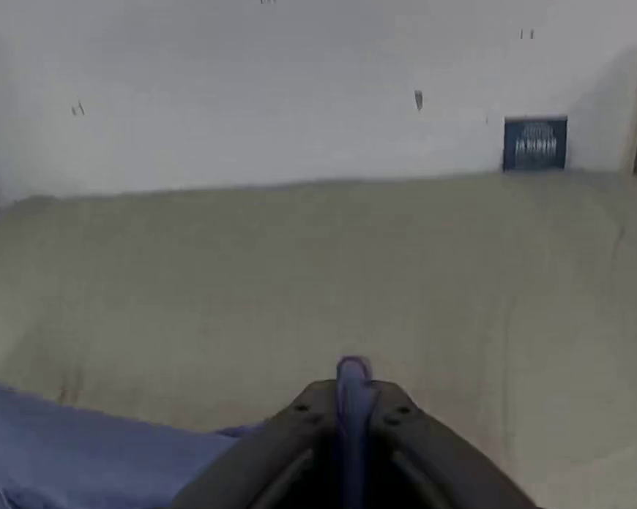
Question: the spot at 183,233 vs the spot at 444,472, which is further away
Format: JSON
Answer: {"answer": "spot at 183,233"}

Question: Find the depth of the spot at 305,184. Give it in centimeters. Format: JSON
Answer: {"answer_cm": 109.6}

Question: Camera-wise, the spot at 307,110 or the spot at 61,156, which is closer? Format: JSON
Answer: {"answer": "spot at 307,110"}

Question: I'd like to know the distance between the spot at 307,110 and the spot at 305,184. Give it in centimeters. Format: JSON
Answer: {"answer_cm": 19.9}

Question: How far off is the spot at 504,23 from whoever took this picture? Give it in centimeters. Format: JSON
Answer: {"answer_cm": 79.9}

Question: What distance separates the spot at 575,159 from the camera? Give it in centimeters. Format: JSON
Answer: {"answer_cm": 96.3}

